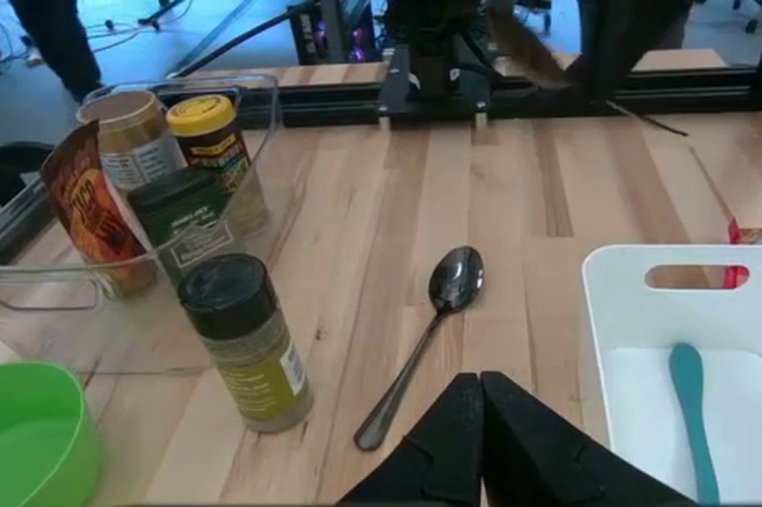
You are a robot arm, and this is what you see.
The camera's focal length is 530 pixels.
**Which half of the photo should I crop off to keep the yellow lid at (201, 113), right or left?**
Right.

**If the gripper shifted slightly left, as seen from its camera, would its distance to the yellow lid become smaller or larger?**
Smaller.

**Does `assert z(the jar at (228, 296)) >= z(the yellow lid)` pass, with z the distance along the camera's optical axis?**
No.

